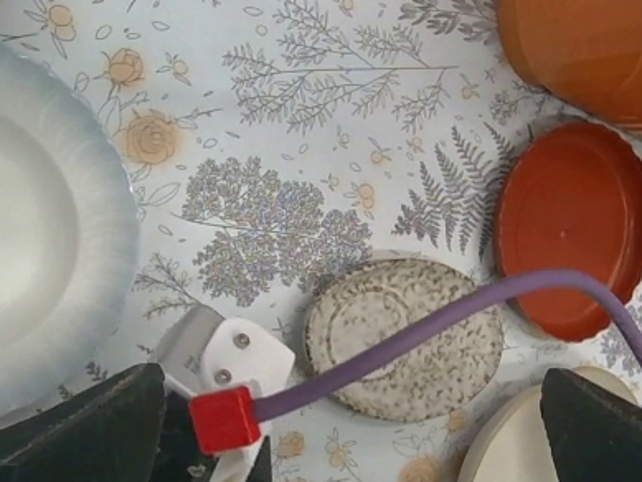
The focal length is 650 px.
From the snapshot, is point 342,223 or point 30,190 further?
point 342,223

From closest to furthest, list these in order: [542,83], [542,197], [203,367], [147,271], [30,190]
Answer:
[203,367], [30,190], [147,271], [542,83], [542,197]

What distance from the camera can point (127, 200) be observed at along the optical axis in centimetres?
33.5

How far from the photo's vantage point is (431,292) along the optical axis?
45.8 cm

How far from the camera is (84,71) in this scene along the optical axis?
1.167 feet

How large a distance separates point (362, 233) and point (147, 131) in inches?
5.92

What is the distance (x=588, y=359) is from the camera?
1.793ft

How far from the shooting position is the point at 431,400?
18.29 inches

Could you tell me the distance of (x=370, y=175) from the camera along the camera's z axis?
43.7cm

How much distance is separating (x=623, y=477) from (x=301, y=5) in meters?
0.361

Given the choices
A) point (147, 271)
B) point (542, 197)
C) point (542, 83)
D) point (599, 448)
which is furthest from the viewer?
point (542, 197)

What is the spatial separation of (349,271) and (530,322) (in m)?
0.161

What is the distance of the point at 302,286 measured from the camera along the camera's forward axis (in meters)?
0.420

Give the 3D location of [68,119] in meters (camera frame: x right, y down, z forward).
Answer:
(-0.120, -0.057, 0.322)

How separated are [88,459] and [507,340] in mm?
439

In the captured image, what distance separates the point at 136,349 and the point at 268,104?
0.539 ft

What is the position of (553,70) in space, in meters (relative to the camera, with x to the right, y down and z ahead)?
(0.158, -0.115, 0.440)

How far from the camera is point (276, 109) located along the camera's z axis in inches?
15.92

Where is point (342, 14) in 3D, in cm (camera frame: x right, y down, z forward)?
(1.4, -14.1, 41.9)

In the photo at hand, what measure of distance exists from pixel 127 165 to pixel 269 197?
0.085 m

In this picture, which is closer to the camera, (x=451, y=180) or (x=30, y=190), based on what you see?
(x=30, y=190)

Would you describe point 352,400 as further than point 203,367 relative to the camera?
Yes

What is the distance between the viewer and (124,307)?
0.371m
